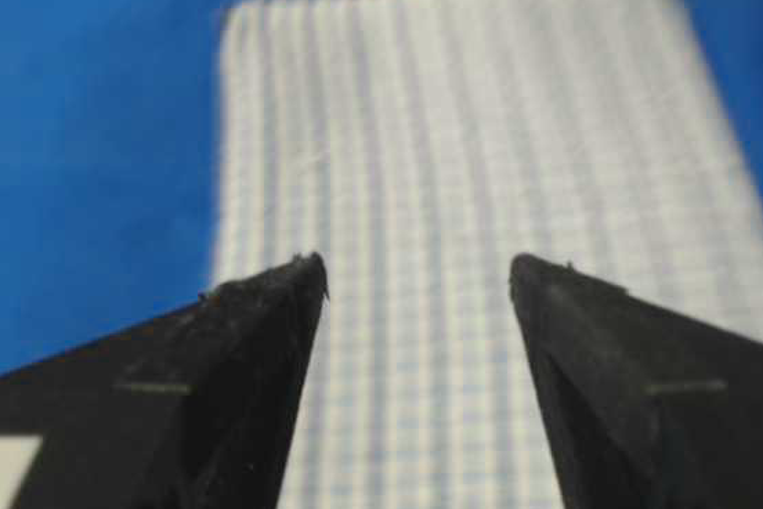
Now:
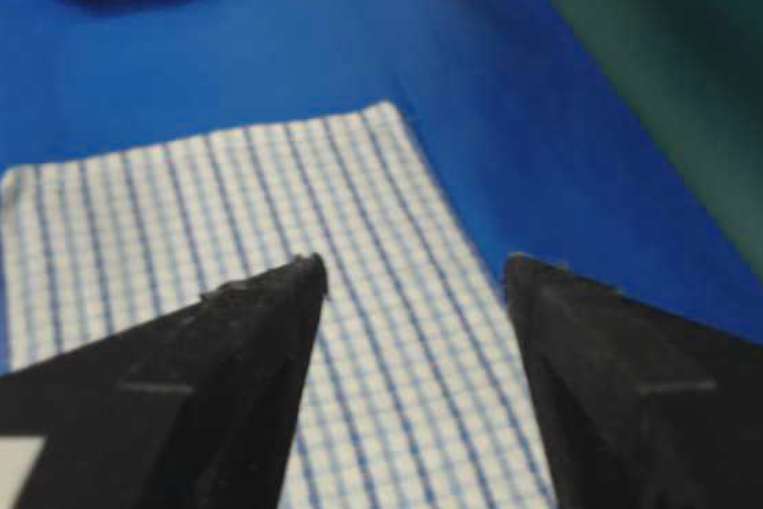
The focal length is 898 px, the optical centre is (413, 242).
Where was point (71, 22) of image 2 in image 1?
out of view
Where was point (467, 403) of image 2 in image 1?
hidden
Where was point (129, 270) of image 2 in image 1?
[348, 134]
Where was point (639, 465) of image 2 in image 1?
on the gripper
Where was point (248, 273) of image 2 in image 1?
[473, 149]
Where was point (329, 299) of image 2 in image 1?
[560, 188]
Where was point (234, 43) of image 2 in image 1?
out of view
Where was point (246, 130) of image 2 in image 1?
out of view
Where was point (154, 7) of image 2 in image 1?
out of view
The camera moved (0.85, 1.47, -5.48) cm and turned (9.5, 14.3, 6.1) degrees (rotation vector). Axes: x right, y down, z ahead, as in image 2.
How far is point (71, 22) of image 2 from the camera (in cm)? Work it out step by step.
Match in image 1: out of view, so can't triangulate
Depth ≈ 66.3 cm
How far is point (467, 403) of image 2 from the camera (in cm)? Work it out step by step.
Match in image 1: hidden, so can't triangulate
Depth ≈ 46.3 cm
